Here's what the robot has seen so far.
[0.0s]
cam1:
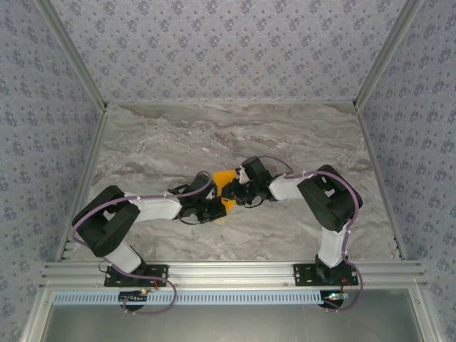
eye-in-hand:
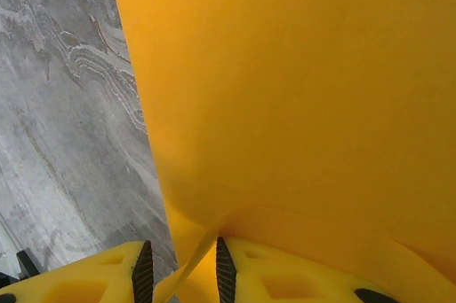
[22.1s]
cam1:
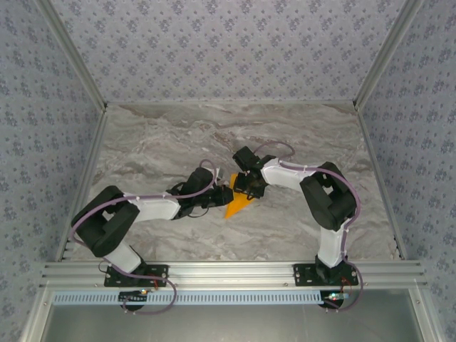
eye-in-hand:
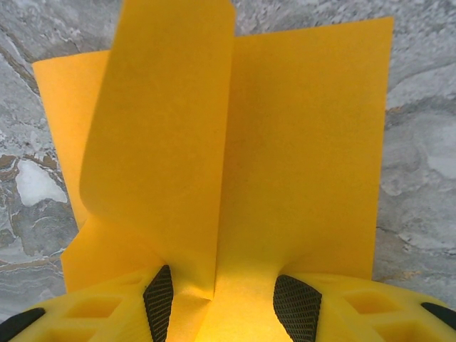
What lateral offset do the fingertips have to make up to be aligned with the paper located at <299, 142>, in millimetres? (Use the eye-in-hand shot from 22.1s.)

Right: 17 mm.

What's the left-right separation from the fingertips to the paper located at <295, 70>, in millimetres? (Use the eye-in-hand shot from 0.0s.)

Right: 20 mm.

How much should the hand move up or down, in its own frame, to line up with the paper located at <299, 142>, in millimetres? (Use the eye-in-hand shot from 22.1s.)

Up: 48 mm.

